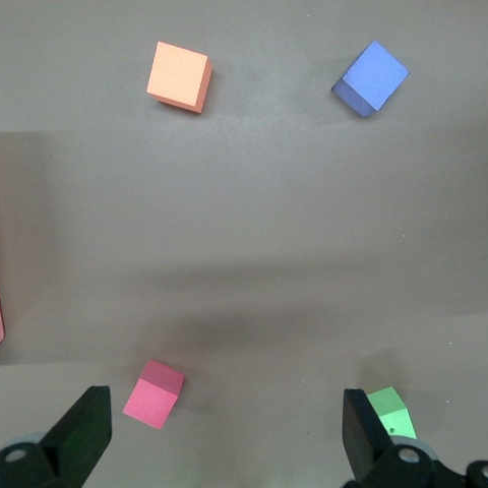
1. How far must I translate sideways so my jaws align with the resting block @ (156, 391), in centimetres?
Left 12.3 centimeters.
2. From this vantage point, how far off is the resting block @ (156, 391), in centimetres?
53.7 centimeters.
